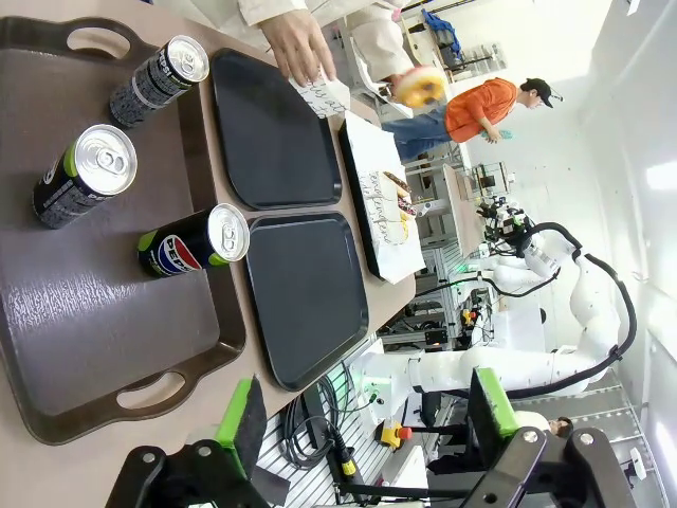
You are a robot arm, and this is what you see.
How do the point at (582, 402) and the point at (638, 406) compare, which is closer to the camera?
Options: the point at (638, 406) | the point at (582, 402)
the point at (638, 406)
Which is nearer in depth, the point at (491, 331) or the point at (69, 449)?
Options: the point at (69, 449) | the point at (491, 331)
the point at (69, 449)
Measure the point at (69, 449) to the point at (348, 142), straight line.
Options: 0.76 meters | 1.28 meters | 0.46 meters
0.76 meters
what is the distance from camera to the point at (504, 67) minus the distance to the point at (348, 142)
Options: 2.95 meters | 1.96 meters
2.95 meters
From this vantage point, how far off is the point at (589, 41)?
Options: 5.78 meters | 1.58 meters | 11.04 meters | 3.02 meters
3.02 meters
